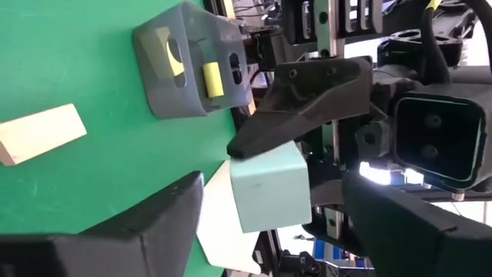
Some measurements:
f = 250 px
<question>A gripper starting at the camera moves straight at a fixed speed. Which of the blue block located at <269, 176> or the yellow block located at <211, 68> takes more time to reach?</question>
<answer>The yellow block</answer>
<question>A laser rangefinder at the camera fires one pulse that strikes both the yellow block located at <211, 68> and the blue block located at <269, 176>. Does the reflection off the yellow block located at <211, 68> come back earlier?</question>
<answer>No</answer>
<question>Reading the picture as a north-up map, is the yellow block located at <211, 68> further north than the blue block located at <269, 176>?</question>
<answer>Yes</answer>
